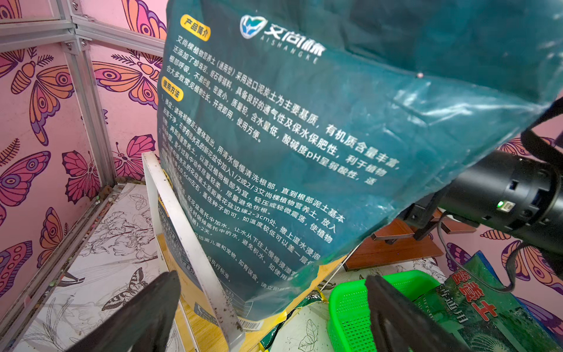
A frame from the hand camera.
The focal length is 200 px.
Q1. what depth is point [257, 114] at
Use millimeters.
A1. about 116 millimeters

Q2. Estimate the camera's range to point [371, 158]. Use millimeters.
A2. about 91 millimeters

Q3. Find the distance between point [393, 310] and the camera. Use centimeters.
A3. about 7.6 centimeters

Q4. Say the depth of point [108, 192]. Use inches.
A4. about 24.0 inches

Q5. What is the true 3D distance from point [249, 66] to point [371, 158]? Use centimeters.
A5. about 8.2 centimeters

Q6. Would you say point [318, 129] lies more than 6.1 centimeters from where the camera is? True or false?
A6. true

